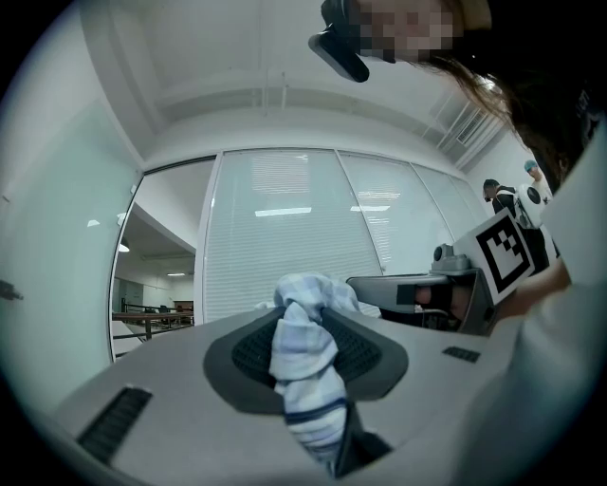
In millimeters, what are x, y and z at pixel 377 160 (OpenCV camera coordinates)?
(803, -877, 1343)

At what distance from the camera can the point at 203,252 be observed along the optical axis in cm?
72.8

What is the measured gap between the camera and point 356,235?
3.032ft

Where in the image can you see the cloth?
(302, 365)

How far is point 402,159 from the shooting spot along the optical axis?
1.449 metres

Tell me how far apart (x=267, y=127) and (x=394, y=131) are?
2.110 metres

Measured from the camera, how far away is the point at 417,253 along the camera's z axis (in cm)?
95.1

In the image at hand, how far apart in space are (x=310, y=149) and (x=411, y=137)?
7.627 ft

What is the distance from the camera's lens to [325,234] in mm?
894

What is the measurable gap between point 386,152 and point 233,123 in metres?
1.839

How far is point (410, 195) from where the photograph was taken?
3.986 feet

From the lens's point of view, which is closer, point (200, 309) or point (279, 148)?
point (200, 309)

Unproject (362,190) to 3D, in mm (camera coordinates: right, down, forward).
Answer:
(496, -425, 1108)

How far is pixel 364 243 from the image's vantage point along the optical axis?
0.912 meters

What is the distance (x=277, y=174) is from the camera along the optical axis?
1030 mm

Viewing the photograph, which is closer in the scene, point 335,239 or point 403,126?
point 335,239

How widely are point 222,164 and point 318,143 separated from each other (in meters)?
0.926
